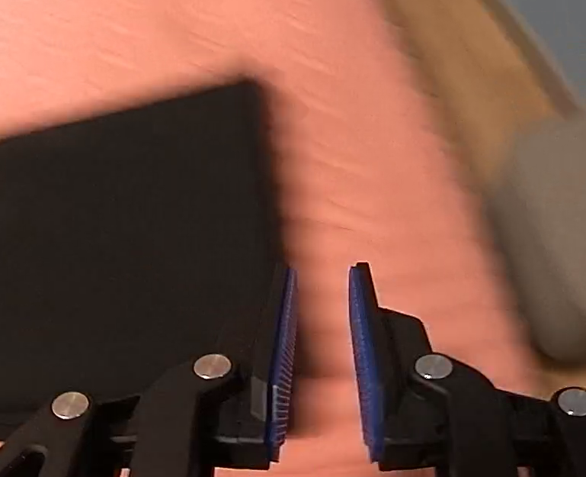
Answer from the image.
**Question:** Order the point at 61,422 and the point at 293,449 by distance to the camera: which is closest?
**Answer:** The point at 61,422

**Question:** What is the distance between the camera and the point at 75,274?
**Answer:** Around 23.0 cm

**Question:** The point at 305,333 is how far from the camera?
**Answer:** Around 21.0 cm

